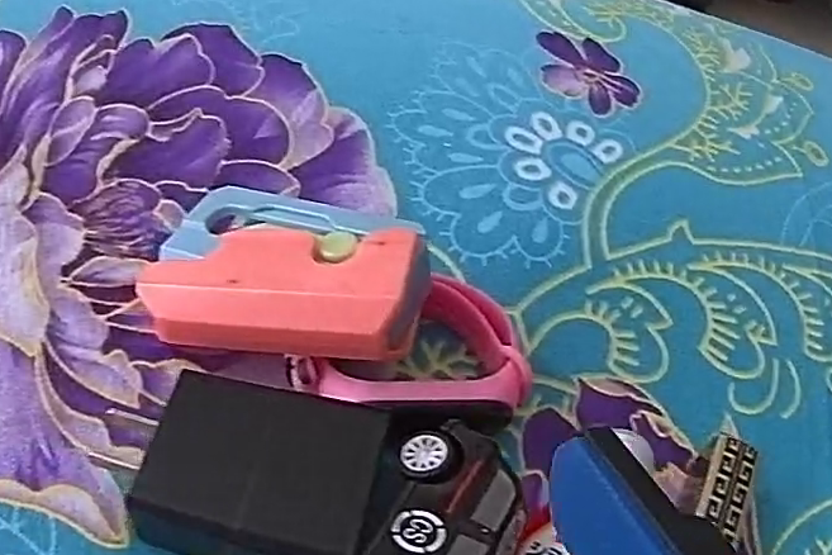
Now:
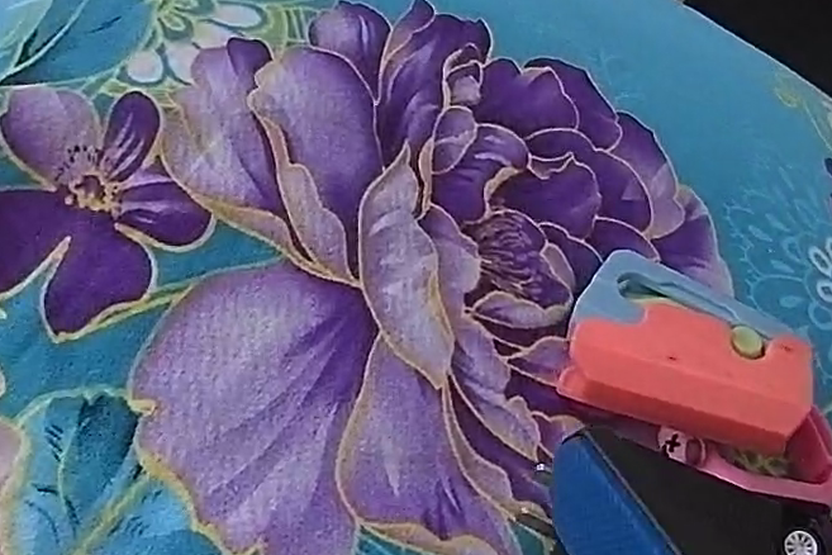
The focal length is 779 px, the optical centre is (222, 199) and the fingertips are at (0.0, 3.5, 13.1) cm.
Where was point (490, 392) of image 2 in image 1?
[86, 351]
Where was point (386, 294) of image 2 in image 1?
out of view
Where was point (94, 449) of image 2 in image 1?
out of view
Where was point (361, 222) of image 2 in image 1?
out of view
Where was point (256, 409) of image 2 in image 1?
out of view
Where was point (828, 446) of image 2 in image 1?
[503, 334]
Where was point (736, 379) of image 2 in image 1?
[307, 287]
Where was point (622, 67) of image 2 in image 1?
[276, 11]
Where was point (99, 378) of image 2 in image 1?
out of view
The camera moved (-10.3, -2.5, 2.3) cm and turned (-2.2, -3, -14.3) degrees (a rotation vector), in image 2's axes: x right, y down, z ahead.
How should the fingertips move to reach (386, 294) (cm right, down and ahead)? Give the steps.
Same point in image 1: out of view, so can't triangulate
Depth by eye ≈ 19.9 cm
Right of the camera = (x - centre x) · depth / focal length = (386 - 222) · 19.9 / 779 = 4.2 cm
Down from the camera = (y - centre y) · depth / focal length = (294 - 199) · 19.9 / 779 = 2.4 cm
From the fingertips = (right, down, depth) - fingertips = (4.2, 2.4, 19.9) - (0.0, 3.5, 13.1) = (4.2, -1.1, 6.8) cm
Is that point where the fingertips would close? no
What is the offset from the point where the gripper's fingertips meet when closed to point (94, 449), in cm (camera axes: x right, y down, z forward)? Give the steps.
Same point in image 1: out of view, so can't triangulate
Depth by eye ≈ 16.4 cm
Right of the camera ≈ -2.8 cm
Down from the camera ≈ 5.5 cm
From the fingertips = (right, down, depth) - fingertips = (-2.8, 5.5, 16.4) - (0.0, 3.5, 13.1) = (-2.8, 2.0, 3.3) cm
Is that point where the fingertips would close? no
